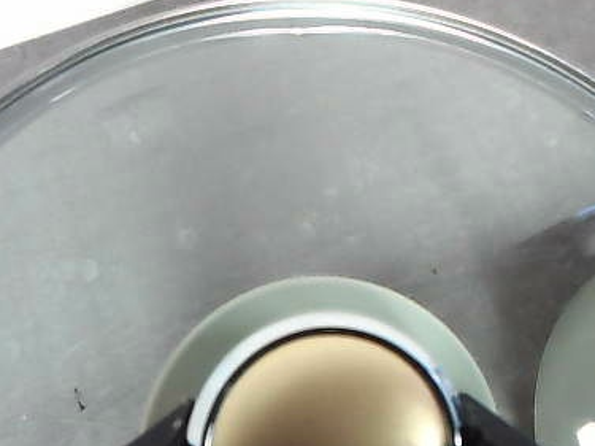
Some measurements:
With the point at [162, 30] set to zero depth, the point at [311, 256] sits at 30.5 centimetres.
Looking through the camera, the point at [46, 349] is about 46.5 centimetres away.
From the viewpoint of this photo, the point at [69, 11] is 53.7 centimetres away.
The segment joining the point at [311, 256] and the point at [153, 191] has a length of 12.3 centimetres.
